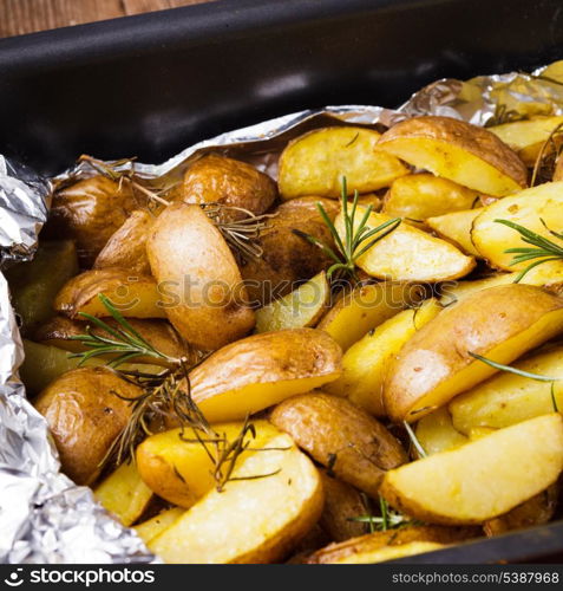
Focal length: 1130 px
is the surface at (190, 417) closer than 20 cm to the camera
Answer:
No
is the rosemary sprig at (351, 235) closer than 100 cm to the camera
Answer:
Yes
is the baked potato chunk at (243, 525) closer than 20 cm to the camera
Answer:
No
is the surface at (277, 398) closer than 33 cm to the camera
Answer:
No
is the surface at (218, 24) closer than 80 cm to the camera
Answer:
Yes
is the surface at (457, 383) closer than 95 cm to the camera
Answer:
Yes
